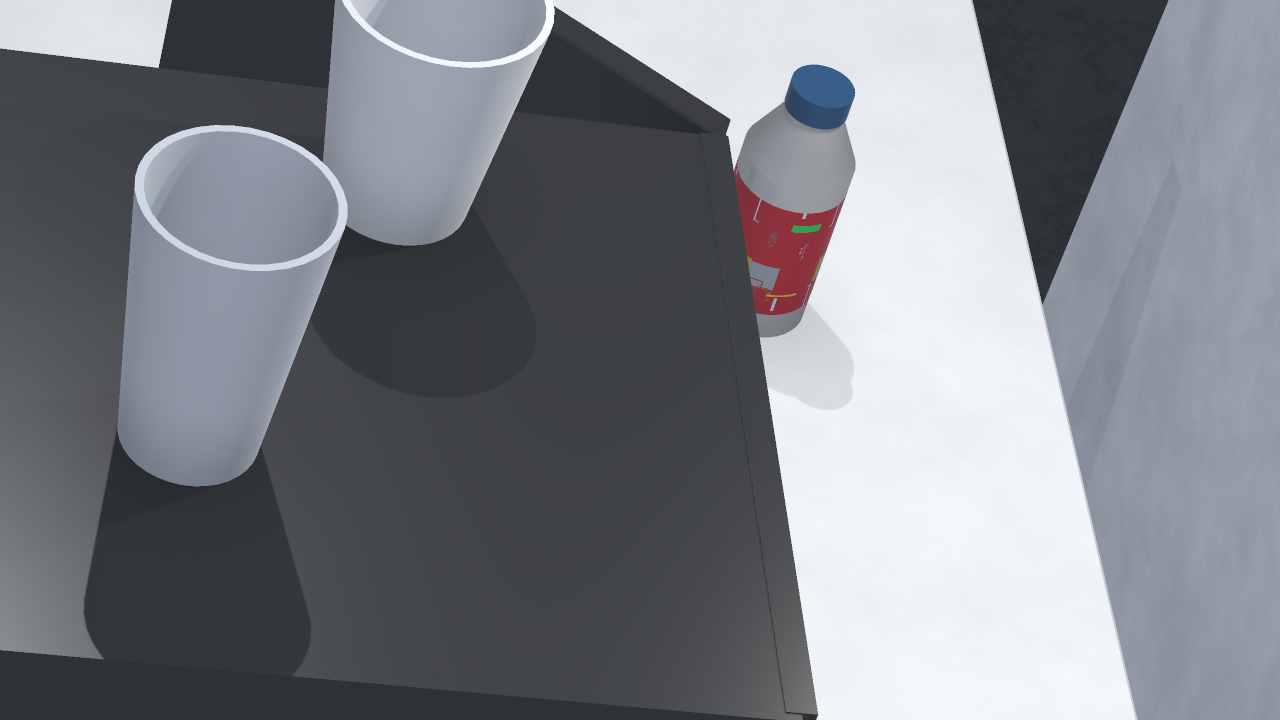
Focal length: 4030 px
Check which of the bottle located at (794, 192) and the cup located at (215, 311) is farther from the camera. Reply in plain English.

The bottle is farther.

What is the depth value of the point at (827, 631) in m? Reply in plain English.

Around 1.78 meters.

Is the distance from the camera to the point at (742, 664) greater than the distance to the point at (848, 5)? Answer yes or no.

no

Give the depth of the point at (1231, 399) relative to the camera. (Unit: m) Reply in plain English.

About 2.14 meters from the camera.

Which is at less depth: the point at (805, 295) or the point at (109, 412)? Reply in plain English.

I'd say the point at (109, 412).

